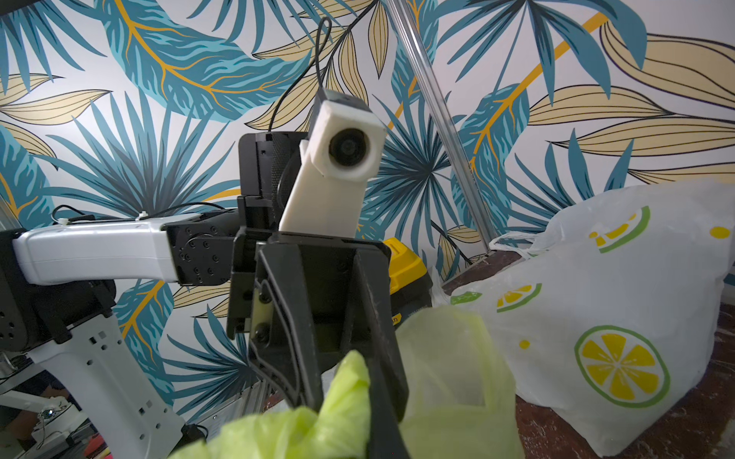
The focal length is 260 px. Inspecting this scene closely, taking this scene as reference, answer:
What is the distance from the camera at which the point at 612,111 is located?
1.242 feet

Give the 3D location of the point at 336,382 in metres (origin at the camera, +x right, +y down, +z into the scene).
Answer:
(-0.008, 0.047, 0.082)

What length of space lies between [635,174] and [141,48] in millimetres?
965

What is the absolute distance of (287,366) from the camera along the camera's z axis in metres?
0.12

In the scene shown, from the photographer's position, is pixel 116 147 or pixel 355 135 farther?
pixel 116 147

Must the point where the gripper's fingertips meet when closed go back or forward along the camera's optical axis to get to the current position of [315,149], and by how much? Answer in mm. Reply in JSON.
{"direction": "forward", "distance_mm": 38}

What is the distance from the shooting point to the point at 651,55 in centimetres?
32.0

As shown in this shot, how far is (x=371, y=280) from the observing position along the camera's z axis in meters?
0.14

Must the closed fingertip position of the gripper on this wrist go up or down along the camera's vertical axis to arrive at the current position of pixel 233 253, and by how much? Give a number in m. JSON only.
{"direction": "up", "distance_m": 0.036}

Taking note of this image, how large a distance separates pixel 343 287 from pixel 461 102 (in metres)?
0.64

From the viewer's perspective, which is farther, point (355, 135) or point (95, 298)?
point (95, 298)

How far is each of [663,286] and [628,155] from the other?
0.22 metres

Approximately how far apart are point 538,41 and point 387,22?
1.296ft

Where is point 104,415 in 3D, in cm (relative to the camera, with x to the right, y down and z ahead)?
(-30.7, 21.2, 30.9)

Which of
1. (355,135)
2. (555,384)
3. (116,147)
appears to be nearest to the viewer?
(355,135)

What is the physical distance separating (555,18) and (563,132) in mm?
166

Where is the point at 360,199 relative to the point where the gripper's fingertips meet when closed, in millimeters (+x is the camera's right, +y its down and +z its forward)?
(-1, -66, 66)

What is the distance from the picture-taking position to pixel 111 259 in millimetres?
251

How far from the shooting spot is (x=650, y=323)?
0.809ft

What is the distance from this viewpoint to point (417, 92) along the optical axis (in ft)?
2.33

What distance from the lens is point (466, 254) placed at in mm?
786

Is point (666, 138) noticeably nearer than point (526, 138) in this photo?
Yes

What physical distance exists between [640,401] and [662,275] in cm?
11.6

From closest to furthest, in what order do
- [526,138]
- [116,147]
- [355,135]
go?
[355,135]
[526,138]
[116,147]

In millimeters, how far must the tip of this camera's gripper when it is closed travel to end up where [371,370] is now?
12

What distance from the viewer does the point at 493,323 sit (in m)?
0.35

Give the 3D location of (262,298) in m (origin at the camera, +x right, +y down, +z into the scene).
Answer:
(-0.051, 0.035, 0.135)
